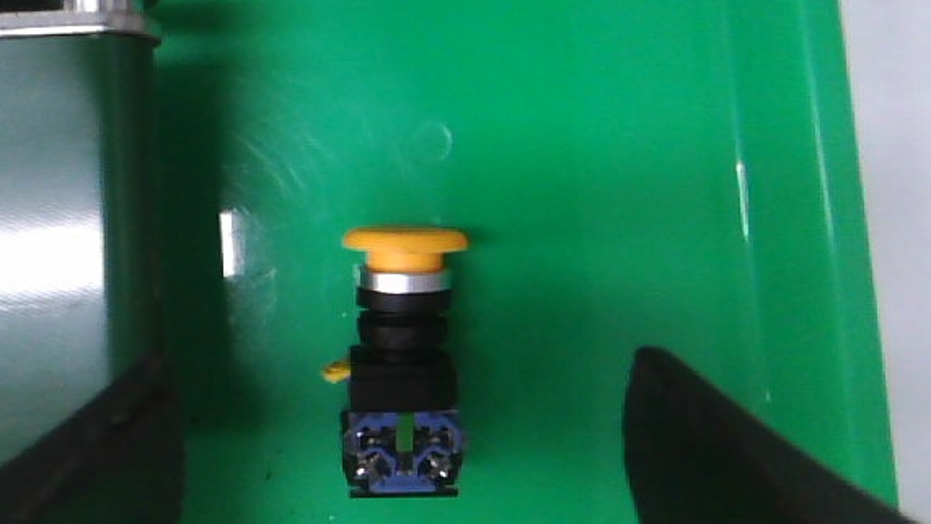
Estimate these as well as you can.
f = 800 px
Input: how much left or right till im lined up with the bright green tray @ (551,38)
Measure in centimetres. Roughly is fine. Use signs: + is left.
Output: -5
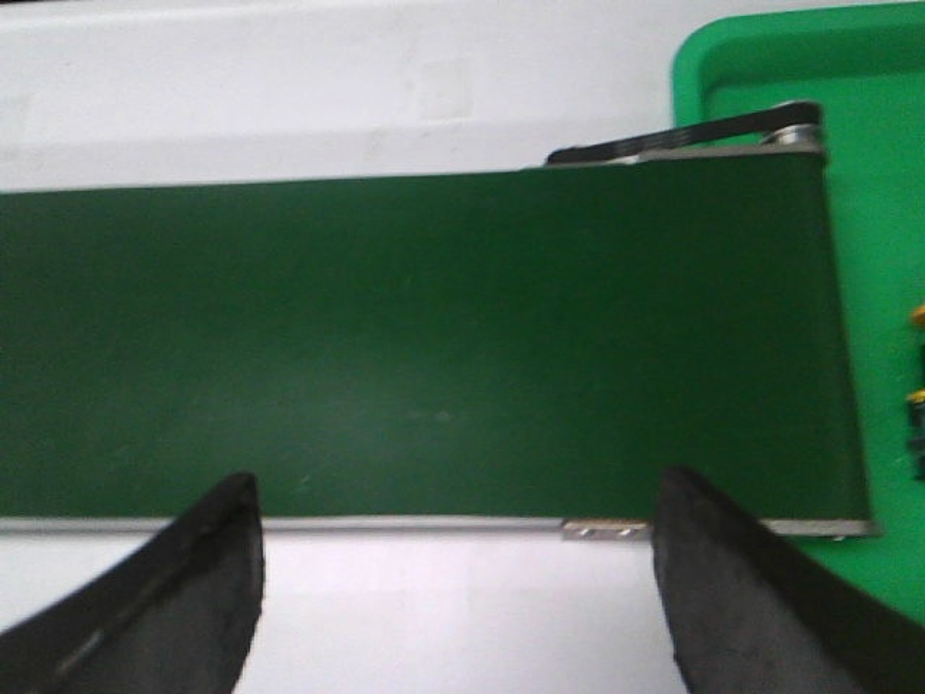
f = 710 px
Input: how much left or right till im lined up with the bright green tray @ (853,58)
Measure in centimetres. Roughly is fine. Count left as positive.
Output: -20
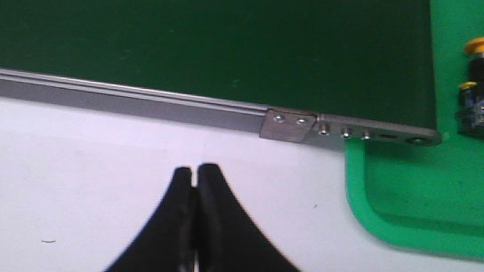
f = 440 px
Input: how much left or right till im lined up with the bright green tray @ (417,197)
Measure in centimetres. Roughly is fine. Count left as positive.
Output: -16
